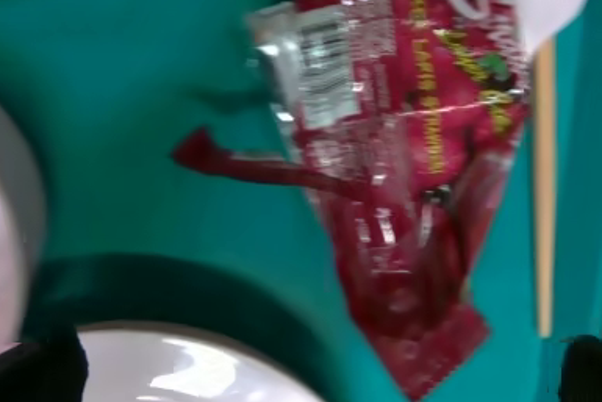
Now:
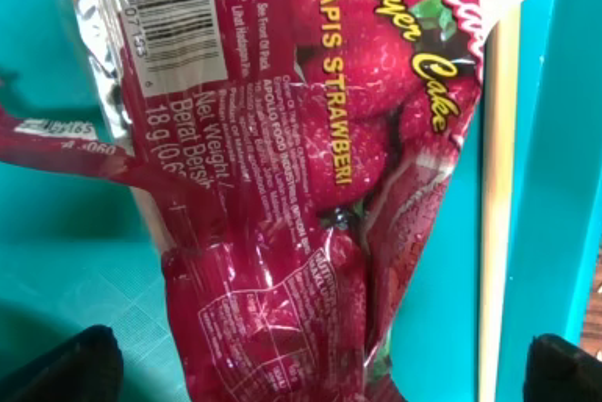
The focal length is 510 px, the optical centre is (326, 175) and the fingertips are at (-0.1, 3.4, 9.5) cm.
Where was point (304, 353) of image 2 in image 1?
[417, 288]
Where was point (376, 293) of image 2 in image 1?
[464, 245]
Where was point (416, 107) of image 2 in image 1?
[484, 123]
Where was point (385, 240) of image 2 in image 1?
[467, 209]
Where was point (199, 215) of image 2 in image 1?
[344, 201]
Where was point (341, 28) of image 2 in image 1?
[434, 77]
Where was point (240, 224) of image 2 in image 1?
[369, 205]
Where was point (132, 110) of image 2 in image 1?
[300, 139]
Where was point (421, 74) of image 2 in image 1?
[486, 102]
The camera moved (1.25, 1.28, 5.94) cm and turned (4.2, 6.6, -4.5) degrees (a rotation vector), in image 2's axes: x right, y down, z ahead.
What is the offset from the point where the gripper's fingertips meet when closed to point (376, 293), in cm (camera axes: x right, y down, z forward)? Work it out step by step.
Same point in image 1: (464, 245)
Lens distortion: small
With the camera's turn undone = (464, 245) rotated by (-4.2, -6.6, 4.5) degrees = (397, 290)
Disparity in x = 397 - 376 = 21 px
Pixels from centre = 397 - 326 = 71 px
Depth = (focal length × move right - pixels from centre × move ahead) / disparity = (510 × 1.25 - 71 × 5.94) / 21 = (637.5 - 421.74) / 21 = 215.76 / 21 = 10.3 cm
Right of the camera = (x - centre x) × depth / focal length = (376 - 326) × 10.3 / 510 = 1.0 cm
Down from the camera = (y - centre y) × depth / focal length = (293 - 175) × 10.3 / 510 = 2.4 cm
From the fingertips = (right, down, depth) - fingertips = (1.0, 2.4, 10.3) - (-0.1, 3.4, 9.5) = (1.1, -1.0, 0.8) cm
Between the fingers? maybe
